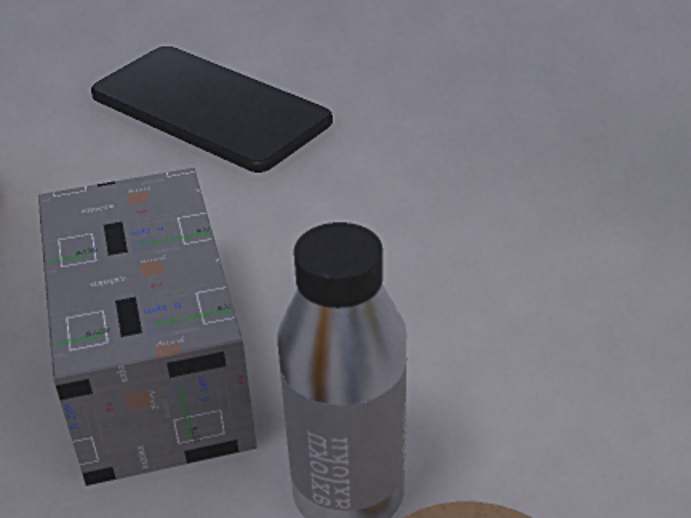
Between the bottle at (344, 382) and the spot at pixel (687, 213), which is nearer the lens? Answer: the bottle at (344, 382)
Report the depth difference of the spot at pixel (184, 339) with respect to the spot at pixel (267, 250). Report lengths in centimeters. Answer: around -14.6 centimetres
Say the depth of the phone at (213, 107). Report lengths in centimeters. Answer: around 65.7 centimetres
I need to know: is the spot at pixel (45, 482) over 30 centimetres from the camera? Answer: yep
